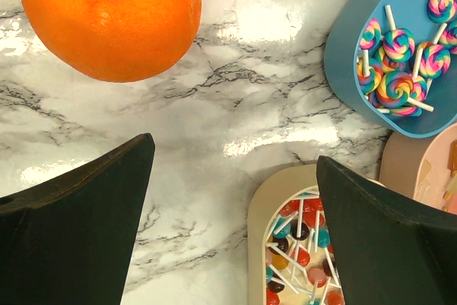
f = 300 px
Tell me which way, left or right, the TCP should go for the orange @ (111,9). Left.
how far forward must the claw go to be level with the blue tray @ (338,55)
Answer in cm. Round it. 7 cm.
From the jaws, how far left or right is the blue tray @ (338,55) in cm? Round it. 7 cm right.
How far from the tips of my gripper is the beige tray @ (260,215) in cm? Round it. 6 cm.
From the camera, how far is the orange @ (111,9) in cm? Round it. 11 cm.
